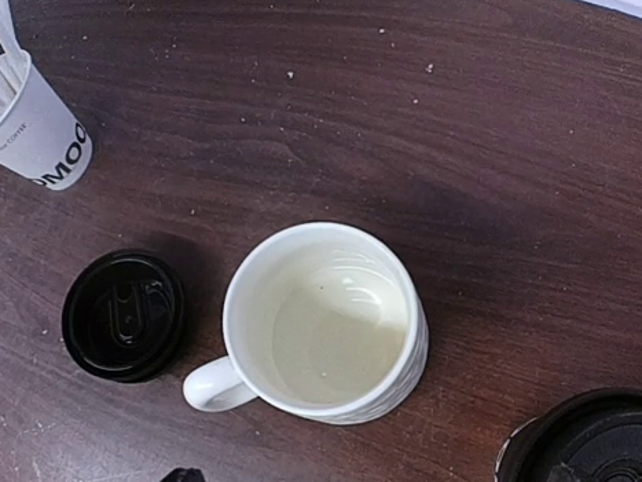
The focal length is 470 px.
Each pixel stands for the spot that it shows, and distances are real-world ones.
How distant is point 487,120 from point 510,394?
19.2cm

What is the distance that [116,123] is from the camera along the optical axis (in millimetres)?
392

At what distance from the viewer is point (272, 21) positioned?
0.396 metres

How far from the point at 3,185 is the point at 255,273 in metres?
0.354

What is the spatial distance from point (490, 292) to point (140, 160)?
0.953 ft

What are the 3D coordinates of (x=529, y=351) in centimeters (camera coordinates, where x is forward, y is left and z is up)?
(25.8, -12.6, -6.7)

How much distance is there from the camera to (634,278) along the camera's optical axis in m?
0.257

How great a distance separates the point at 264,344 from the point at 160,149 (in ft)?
0.676

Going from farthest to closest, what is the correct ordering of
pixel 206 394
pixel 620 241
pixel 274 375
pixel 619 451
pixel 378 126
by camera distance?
pixel 378 126, pixel 620 241, pixel 274 375, pixel 206 394, pixel 619 451

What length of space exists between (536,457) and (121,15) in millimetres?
549

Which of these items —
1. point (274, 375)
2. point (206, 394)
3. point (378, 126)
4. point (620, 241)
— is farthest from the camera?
point (378, 126)

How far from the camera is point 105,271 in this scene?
300 mm

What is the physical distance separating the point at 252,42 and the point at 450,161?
0.693 feet

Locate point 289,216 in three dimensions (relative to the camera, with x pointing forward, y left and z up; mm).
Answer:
(323, 22, 17)

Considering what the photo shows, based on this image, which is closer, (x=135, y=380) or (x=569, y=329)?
(x=569, y=329)

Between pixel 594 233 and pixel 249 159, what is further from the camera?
pixel 249 159

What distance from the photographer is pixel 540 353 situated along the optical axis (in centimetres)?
25.7

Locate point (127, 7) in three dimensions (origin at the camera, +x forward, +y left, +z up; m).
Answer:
(0.459, 0.227, 0.264)

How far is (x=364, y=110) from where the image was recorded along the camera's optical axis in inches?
13.39

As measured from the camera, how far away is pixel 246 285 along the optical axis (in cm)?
22.5

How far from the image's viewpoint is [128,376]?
266 mm

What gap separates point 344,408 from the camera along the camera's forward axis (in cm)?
18.9

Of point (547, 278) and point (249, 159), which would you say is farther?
point (249, 159)
